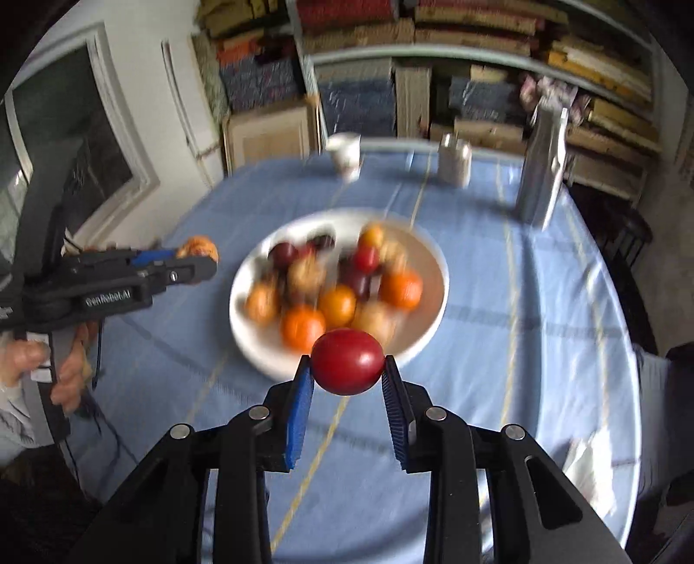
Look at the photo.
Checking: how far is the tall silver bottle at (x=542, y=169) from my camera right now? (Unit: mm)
Around 295 mm.

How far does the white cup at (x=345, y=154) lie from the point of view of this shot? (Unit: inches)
The white cup at (x=345, y=154) sits about 19 in away.

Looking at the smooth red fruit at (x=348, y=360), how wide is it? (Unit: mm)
I'd estimate 33 mm.

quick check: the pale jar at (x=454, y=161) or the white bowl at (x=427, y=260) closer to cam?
The white bowl.

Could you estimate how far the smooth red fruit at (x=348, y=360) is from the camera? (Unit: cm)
It's 11 cm away.

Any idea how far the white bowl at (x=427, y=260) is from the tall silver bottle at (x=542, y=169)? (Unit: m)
0.25 m or so.

